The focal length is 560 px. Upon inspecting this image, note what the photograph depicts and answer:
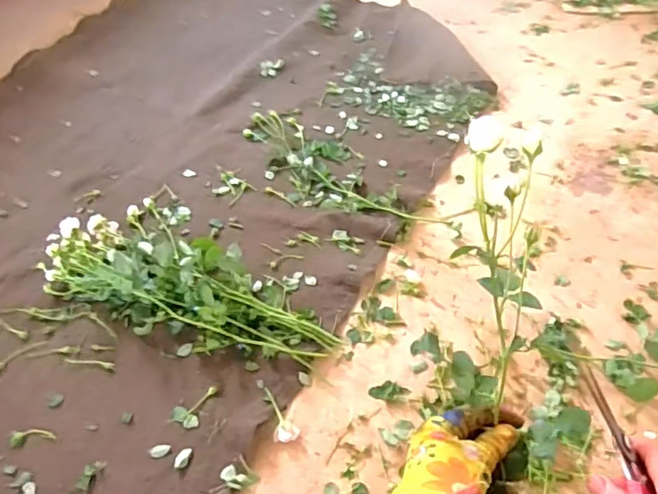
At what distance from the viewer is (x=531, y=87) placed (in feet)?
3.940

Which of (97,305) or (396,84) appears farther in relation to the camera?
(396,84)

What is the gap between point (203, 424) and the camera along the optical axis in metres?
0.775

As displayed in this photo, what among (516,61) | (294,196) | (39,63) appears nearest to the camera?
(294,196)

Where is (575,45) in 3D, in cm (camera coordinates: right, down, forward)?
(56.3, -46.2, 128.9)

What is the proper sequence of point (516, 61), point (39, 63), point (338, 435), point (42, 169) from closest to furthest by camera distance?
point (338, 435)
point (42, 169)
point (516, 61)
point (39, 63)

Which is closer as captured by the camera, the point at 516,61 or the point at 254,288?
the point at 254,288

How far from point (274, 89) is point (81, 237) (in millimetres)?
538

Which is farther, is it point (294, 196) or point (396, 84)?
point (396, 84)

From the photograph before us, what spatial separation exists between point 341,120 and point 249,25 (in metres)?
0.480

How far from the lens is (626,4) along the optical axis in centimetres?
136.0

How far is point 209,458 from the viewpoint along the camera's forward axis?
2.466ft

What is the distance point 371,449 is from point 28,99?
3.649 ft

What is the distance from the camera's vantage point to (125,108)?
1.243 m

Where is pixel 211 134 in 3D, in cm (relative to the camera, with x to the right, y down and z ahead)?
(-24.1, -23.1, 115.6)

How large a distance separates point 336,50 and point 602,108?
1.981 ft

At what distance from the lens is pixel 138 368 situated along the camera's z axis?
0.844 meters

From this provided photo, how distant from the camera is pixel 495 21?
138.6 cm

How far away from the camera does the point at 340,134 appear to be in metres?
1.136

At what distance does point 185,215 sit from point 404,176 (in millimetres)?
412

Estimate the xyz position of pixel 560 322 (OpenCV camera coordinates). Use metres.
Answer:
(0.346, 0.112, 0.841)

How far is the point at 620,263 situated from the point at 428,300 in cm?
31.9

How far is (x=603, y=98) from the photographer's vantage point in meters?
1.167
